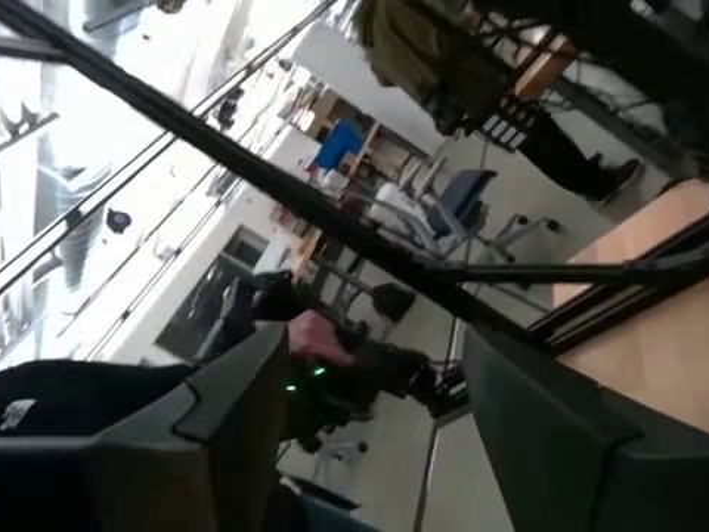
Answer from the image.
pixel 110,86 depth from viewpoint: 62.0 cm
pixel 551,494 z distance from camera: 7.3 cm
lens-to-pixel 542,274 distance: 62.7 cm
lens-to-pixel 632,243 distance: 70.5 cm
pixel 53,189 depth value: 292.2 cm
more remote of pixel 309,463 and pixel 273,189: Pixel 309,463
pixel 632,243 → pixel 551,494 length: 73.6 cm
